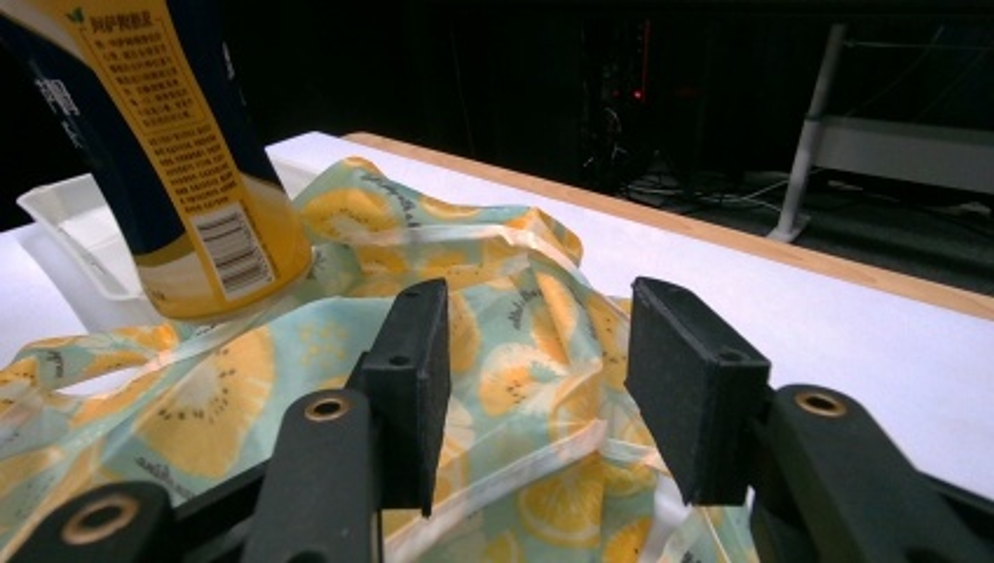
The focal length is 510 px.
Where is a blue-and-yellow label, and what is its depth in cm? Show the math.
Pixel: (176, 141)
Opposite edges: (93, 173), (237, 90)
Size in the image = sqrt((237 - 93)^2 + (173 - 90)^2) = 166 px
True size ≈ 4.9 cm
Distance from the camera = focal length * true size / size in the image = 510 * 4.9 / 166 = 15.1 cm
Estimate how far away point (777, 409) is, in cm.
6.6
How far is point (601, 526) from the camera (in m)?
0.201
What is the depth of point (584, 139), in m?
1.767
